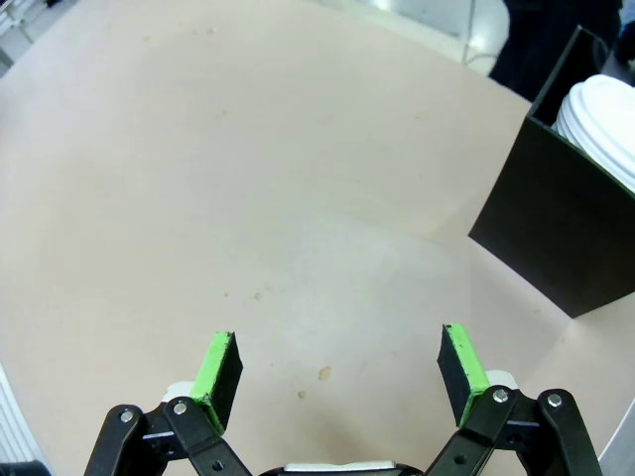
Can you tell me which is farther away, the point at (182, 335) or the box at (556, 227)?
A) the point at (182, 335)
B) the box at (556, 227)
A

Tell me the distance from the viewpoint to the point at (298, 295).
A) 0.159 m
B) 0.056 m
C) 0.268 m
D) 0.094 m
C

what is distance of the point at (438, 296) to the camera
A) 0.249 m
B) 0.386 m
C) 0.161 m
A

